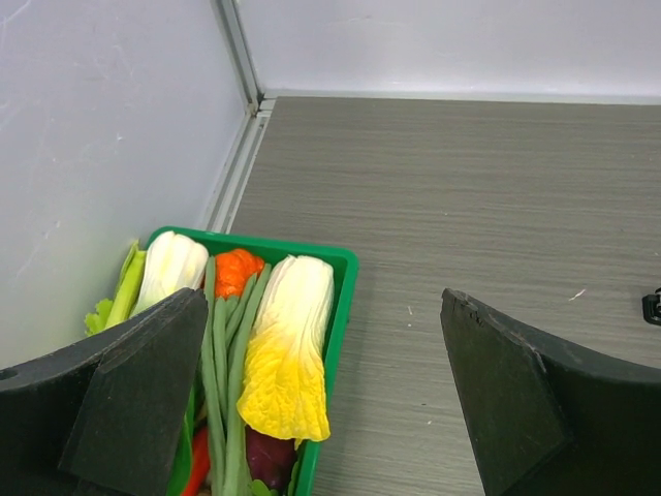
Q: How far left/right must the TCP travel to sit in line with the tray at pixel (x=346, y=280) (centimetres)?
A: right: 2.0
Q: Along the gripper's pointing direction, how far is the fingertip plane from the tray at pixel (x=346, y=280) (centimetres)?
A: 15.9
